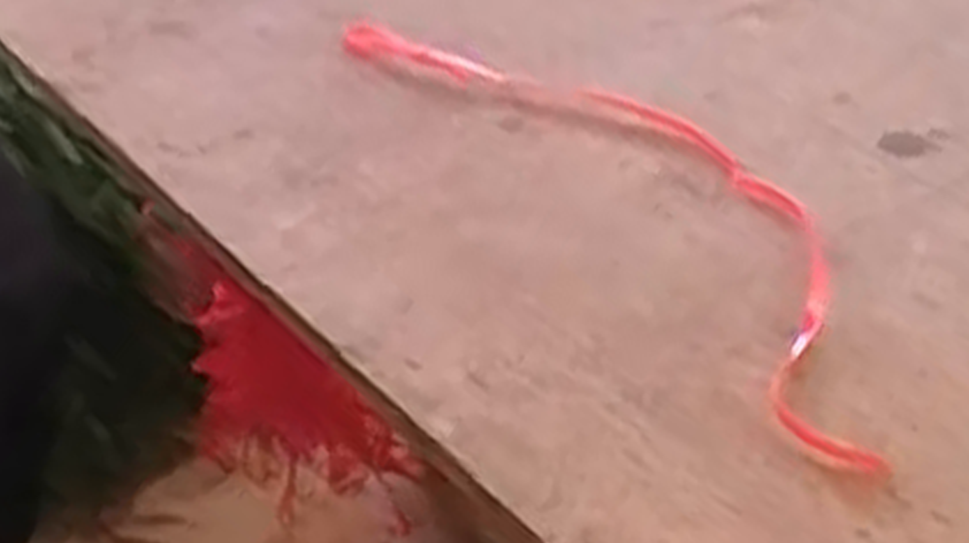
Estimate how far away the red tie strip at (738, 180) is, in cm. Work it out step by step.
Edge pixels: (367, 22), (886, 476)
Physical size ~ 23.5 cm
Apparent size = sqrt((886 - 367)**2 + (476 - 22)**2) = 690 px
Focal length ~ 1590 px
Distance from the camera = focal length * physical size / apparent size = 1590 * 23.5 / 690 = 54.2 cm
